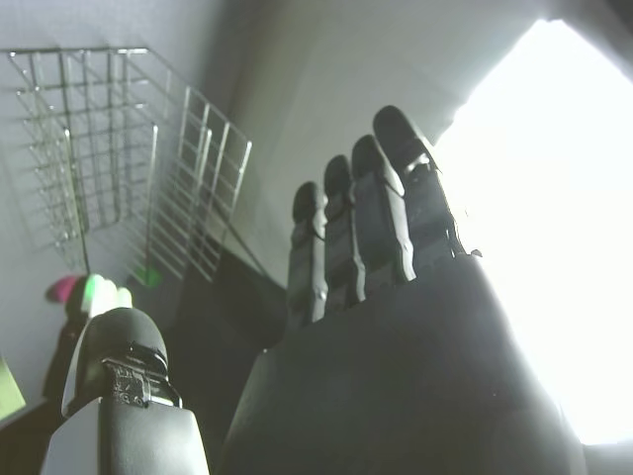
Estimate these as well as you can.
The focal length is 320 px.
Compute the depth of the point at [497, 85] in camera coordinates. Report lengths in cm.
Roughly 31.7cm from the viewpoint.
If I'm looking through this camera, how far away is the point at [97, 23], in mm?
I'd say 240mm.
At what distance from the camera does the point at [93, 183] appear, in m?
0.326m or so.
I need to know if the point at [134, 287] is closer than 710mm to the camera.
yep
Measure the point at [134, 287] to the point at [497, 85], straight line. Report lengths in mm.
Somewhere around 563mm.
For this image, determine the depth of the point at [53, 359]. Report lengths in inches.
19.6in.
